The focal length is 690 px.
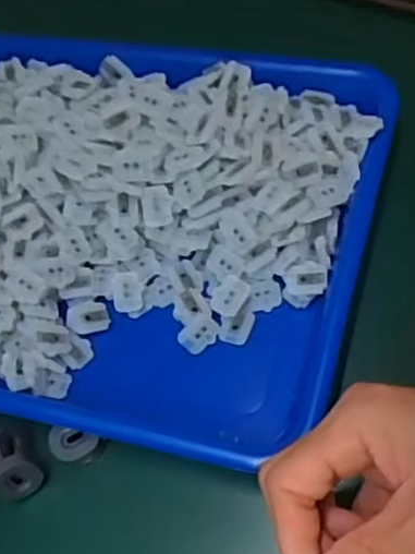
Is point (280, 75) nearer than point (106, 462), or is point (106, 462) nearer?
point (106, 462)

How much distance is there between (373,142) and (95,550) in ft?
0.863

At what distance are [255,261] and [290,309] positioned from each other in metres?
0.032

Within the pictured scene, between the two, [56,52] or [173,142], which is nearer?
[173,142]

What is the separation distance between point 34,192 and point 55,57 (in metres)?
0.122

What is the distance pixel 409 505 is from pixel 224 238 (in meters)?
0.196

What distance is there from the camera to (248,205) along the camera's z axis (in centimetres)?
38.7

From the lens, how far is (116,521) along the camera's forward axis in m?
0.338

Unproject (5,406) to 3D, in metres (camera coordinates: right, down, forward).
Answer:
(-0.105, 0.068, 0.356)

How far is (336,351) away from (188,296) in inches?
3.45

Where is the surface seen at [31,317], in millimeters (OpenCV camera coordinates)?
(-98, 25, 388)

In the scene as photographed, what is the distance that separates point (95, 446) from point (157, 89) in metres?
0.203

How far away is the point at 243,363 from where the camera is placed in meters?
0.370

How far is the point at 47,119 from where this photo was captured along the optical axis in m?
0.427

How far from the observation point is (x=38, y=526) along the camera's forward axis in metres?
0.343

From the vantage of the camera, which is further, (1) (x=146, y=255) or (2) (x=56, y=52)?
(2) (x=56, y=52)

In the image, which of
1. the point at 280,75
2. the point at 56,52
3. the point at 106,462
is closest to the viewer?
the point at 106,462

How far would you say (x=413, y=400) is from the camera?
0.779 ft

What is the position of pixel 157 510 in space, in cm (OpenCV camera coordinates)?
(-2.6, 12.0, 33.7)

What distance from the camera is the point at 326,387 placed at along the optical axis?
0.334 meters

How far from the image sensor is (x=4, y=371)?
38.0cm

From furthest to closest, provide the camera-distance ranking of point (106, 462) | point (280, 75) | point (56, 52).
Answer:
point (56, 52) → point (280, 75) → point (106, 462)

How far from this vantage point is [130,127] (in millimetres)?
413
